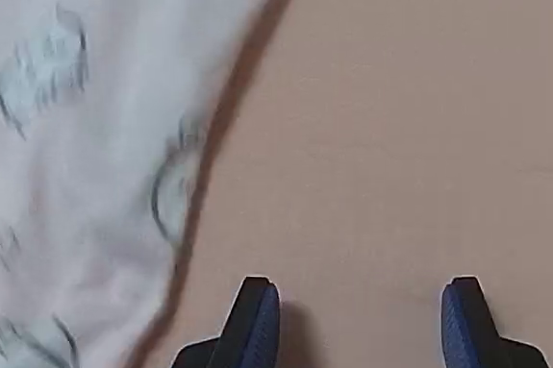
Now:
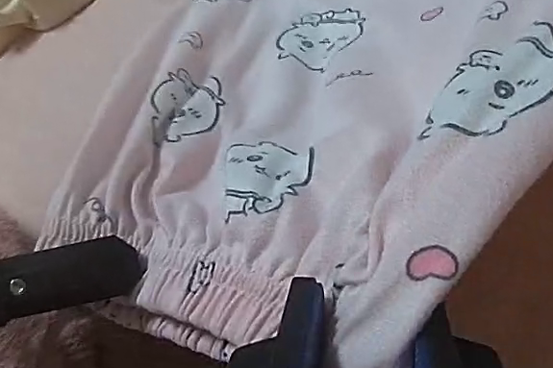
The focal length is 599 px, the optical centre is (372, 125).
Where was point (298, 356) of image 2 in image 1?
on the gripper
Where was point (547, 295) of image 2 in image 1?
out of view
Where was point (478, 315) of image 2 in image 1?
out of view
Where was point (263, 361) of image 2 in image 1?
on the gripper
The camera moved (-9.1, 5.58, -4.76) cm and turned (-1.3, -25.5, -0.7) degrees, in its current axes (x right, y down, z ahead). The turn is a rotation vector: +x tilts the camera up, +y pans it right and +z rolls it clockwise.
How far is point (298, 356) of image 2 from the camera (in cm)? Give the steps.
Same point in image 1: it moves with the camera, so can't triangulate
Depth by eye ≈ 8.9 cm
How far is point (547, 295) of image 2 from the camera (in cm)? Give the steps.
Same point in image 1: out of view, so can't triangulate
Depth by eye ≈ 17.4 cm
